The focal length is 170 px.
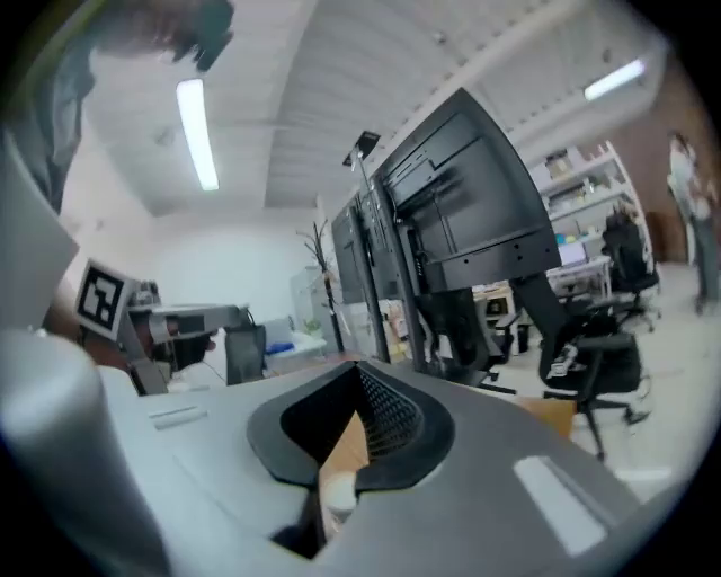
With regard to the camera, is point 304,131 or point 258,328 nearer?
point 258,328

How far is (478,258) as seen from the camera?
43.2 cm

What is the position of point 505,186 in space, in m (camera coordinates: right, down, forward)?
(0.395, -0.265, 0.343)

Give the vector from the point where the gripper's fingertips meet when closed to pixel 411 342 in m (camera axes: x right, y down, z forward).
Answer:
(0.184, 0.153, 0.455)

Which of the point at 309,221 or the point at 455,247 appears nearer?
the point at 455,247

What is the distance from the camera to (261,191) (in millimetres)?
2027

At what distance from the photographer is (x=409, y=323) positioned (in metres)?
0.56

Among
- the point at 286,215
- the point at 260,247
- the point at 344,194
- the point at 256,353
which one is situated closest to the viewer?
the point at 256,353

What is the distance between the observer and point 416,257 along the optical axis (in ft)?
2.06

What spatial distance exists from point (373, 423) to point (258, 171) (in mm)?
2681

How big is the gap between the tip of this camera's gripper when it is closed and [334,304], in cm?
119.8

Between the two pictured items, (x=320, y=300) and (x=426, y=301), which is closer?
(x=426, y=301)

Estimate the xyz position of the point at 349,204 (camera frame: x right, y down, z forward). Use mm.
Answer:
(-74, -513, 1044)

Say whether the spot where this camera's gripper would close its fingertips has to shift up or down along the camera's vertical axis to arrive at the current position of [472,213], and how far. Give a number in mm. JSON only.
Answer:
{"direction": "up", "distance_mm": 264}

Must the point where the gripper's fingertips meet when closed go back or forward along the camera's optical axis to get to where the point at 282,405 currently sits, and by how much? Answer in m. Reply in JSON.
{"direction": "back", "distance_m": 0.048}

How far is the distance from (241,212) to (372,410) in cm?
298.6

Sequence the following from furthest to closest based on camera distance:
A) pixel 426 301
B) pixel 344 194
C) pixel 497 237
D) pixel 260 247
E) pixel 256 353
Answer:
pixel 344 194
pixel 260 247
pixel 426 301
pixel 256 353
pixel 497 237

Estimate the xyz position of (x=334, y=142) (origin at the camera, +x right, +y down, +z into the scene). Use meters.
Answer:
(-0.341, -1.771, 1.760)

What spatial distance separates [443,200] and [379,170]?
0.43 m

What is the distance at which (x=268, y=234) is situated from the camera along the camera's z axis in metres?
2.30

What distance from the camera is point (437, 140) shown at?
18.71 inches

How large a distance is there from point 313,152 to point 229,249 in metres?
1.72

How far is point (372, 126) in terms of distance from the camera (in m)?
1.63

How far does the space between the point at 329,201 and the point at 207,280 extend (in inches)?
86.86

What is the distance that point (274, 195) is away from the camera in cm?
238.7

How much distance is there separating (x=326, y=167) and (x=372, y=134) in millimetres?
1864

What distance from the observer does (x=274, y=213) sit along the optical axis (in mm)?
2427
